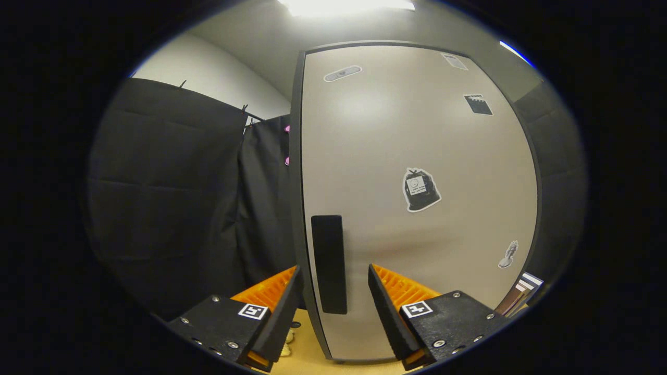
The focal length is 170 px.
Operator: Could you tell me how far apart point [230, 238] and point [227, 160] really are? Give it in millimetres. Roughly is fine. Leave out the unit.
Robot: 615
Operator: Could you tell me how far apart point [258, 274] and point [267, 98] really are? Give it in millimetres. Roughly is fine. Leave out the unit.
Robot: 2255
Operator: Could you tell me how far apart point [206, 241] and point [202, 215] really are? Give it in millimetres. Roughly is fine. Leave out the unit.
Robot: 183
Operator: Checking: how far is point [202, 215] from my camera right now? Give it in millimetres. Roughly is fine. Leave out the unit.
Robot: 774
